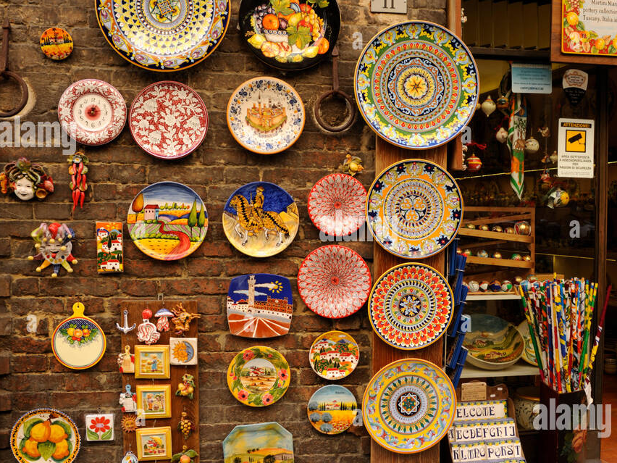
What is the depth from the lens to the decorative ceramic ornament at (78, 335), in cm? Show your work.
Opposite edges: (62, 321), (95, 365)
True span across the line of sight ≈ 27.7 cm
Span in pixels = √((95 - 62)² + (365 - 321)²) = 55 px
Focal length ≈ 550 px
Distance from the camera = focal length × true span / span in pixels = 550 × 27.7 / 55 = 277.0 cm
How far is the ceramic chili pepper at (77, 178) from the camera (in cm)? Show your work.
Opposite edges: (75, 153), (73, 214)
True span across the line of sight ≈ 30.0 cm
Span in pixels = √((75 - 73)² + (214 - 153)²) = 61 px
Distance from the camera = focal length × true span / span in pixels = 550 × 30.0 / 61 = 270.5 cm
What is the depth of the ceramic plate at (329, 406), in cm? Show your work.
Opposite edges: (307, 409), (357, 409)
True span across the line of sight ≈ 26.9 cm
Span in pixels = 357 - 307 = 50 px
Distance from the camera = focal length × true span / span in pixels = 550 × 26.9 / 50 = 295.9 cm
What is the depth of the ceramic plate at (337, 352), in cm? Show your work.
Opposite edges: (308, 354), (359, 354)
True span across the line of sight ≈ 27.0 cm
Span in pixels = 359 - 308 = 51 px
Distance from the camera = focal length × true span / span in pixels = 550 × 27.0 / 51 = 291.2 cm
